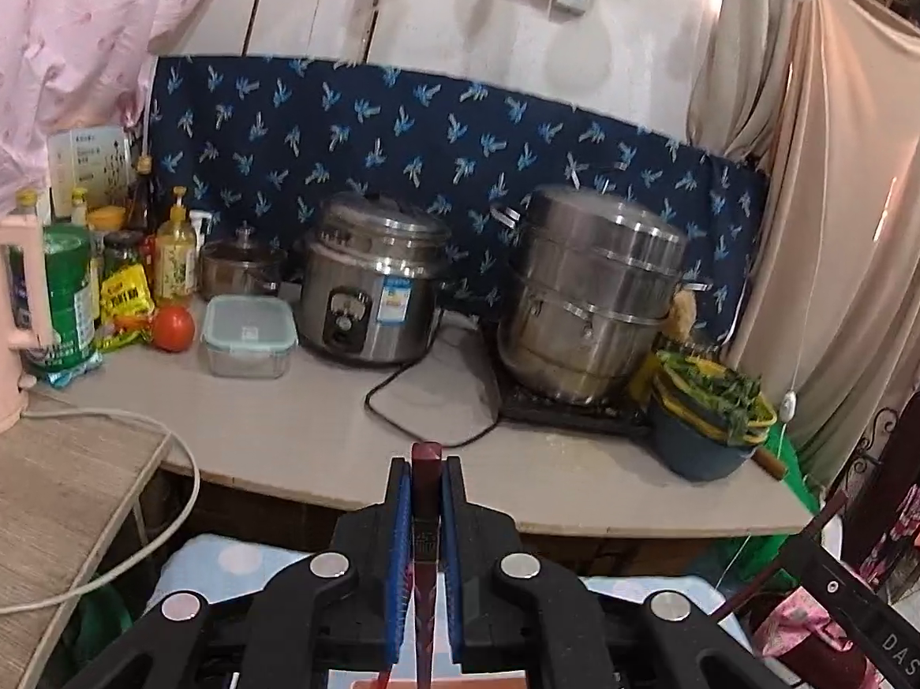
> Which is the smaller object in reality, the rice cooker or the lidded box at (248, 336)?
The lidded box
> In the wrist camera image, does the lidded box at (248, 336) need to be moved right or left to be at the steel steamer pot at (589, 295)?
Right
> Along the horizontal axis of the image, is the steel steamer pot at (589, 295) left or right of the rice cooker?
Right
